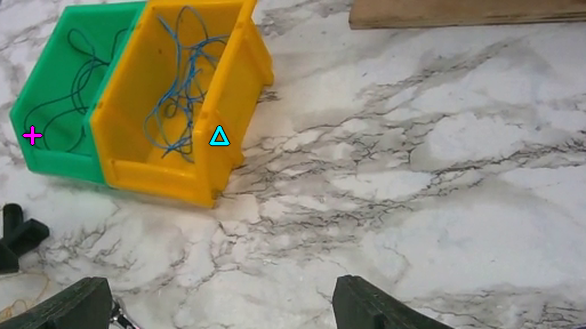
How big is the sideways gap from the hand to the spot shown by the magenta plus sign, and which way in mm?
left by 208 millimeters

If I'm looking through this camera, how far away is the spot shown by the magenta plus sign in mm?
466 millimeters

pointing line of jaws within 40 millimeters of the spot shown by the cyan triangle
no

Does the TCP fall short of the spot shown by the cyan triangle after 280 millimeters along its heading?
no

